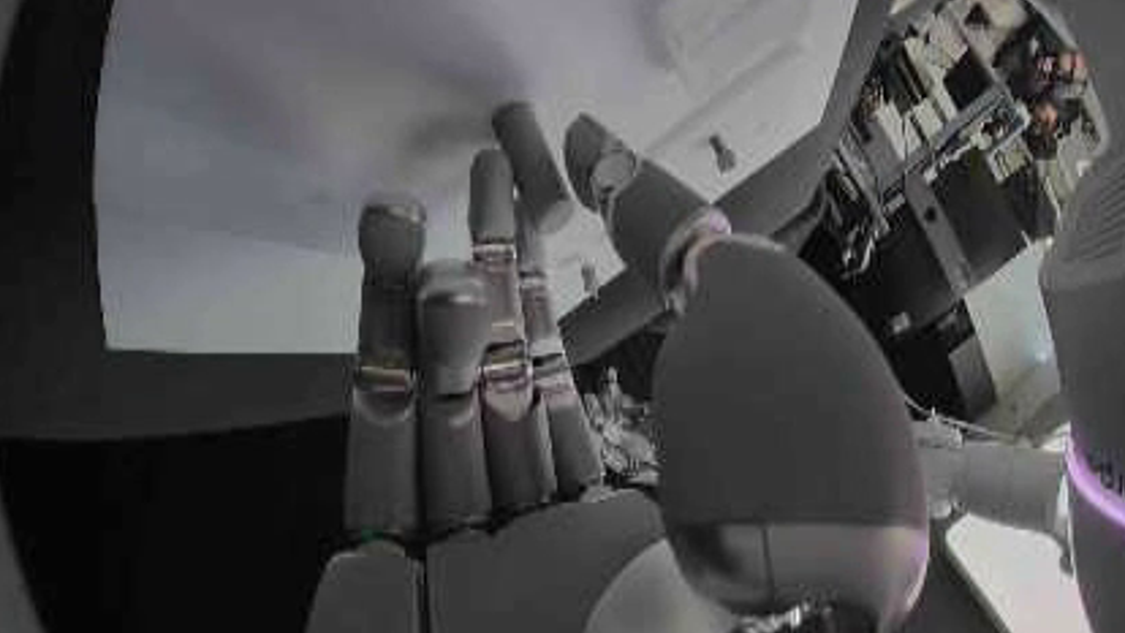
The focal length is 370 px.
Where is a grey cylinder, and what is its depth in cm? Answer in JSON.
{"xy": [542, 191], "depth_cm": 11.0}
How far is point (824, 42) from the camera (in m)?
0.198
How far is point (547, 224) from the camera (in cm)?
11.3
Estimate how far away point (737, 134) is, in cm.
24.0
